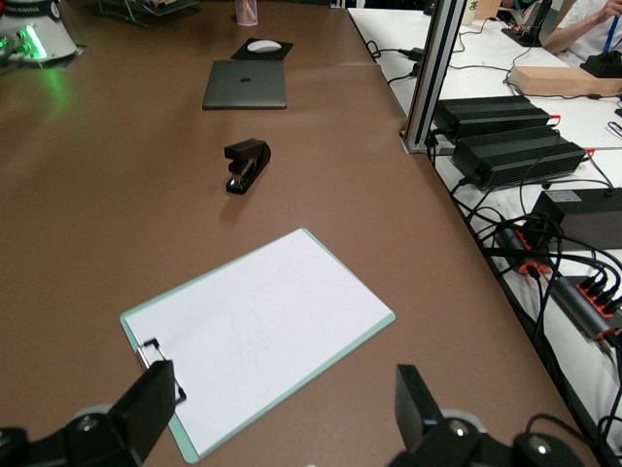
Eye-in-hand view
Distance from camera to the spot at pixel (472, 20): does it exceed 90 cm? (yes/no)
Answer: Yes.
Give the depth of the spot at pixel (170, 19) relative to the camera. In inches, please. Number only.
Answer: 57.7
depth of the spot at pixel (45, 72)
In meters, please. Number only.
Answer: 1.055
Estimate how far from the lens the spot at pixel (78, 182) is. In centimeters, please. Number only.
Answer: 70.8
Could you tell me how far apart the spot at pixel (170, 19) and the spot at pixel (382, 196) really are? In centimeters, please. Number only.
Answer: 127.7
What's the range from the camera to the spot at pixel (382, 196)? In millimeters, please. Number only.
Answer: 721
